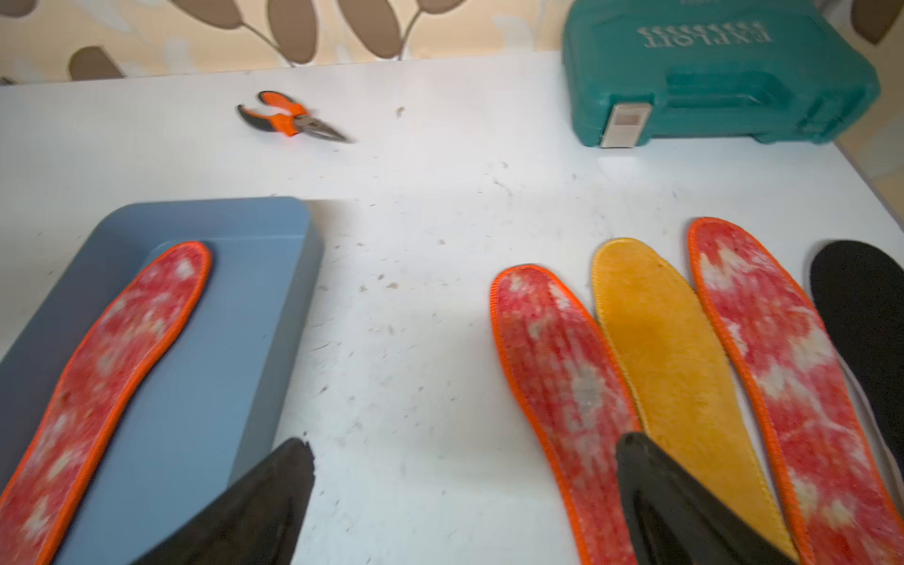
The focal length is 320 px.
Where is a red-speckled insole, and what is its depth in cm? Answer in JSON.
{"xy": [563, 373], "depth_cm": 22.0}
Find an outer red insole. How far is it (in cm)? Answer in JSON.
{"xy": [779, 334], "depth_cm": 22.1}
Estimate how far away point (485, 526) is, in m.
0.185
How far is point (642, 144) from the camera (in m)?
0.313
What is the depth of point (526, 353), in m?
0.227
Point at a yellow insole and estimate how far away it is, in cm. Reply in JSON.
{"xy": [651, 316], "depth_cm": 23.5}
